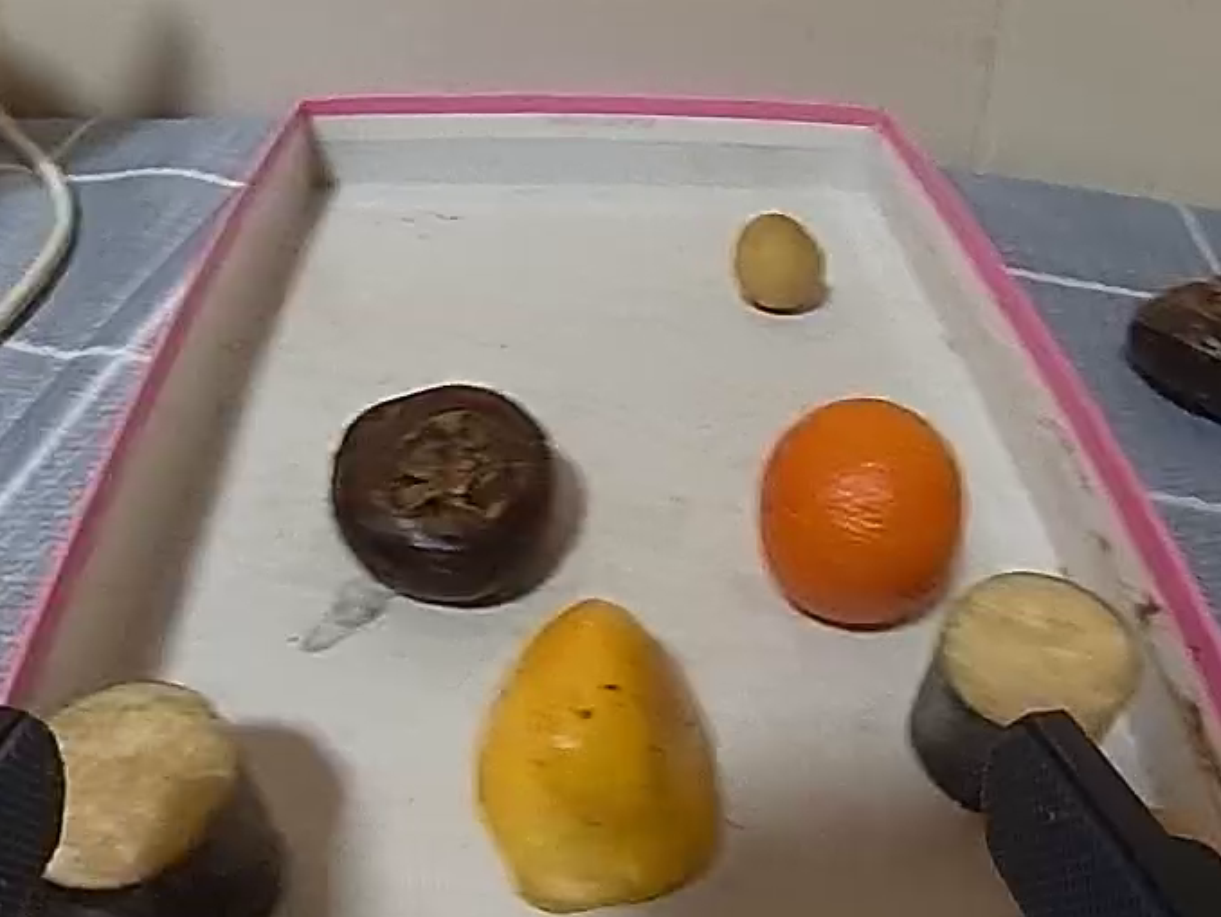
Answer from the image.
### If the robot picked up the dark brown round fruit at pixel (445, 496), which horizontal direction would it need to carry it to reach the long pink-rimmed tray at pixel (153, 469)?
left

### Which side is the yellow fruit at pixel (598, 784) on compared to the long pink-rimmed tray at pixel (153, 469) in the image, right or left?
right

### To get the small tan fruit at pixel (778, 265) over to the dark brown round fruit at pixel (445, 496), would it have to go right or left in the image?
left

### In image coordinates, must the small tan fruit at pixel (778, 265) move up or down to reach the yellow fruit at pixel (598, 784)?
down

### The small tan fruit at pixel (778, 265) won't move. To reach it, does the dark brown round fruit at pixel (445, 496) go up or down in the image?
up

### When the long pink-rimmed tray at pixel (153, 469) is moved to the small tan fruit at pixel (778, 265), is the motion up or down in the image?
up

